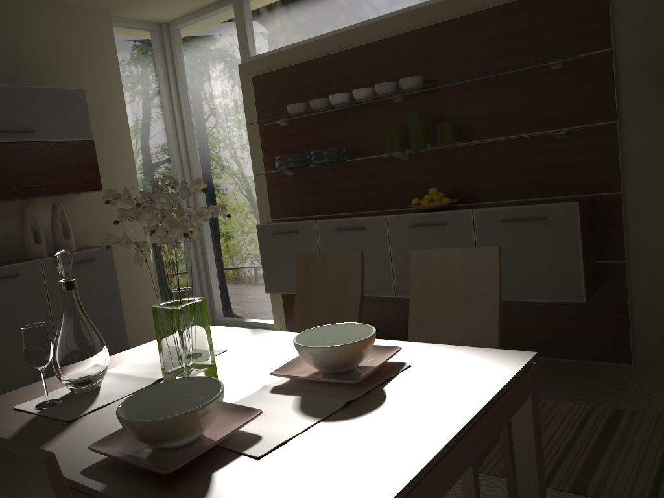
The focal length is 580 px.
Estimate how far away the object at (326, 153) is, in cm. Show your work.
Edge pixels: (311, 154), (346, 150)
True size ≈ 26.7 cm
Size in pixels = sqrt((346 - 311)^2 + (154 - 150)^2) = 35 px
Depth = focal length * true size / size in pixels = 580 * 26.7 / 35 = 442.5 cm
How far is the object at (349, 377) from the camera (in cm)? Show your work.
Edge pixels: (272, 372), (394, 355)
True size ≈ 34.6 cm
Size in pixels = sqrt((394 - 272)^2 + (372 - 355)^2) = 123 px
Depth = focal length * true size / size in pixels = 580 * 34.6 / 123 = 163.2 cm
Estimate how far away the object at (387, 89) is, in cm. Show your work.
Edge pixels: (374, 89), (398, 84)
True size ≈ 16.5 cm
Size in pixels = sqrt((398 - 374)^2 + (89 - 84)^2) = 25 px
Depth = focal length * true size / size in pixels = 580 * 16.5 / 25 = 382.8 cm
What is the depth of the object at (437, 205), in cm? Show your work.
Edge pixels: (409, 207), (459, 201)
True size ≈ 34.0 cm
Size in pixels = sqrt((459 - 409)^2 + (207 - 201)^2) = 50 px
Depth = focal length * true size / size in pixels = 580 * 34.0 / 50 = 394.4 cm
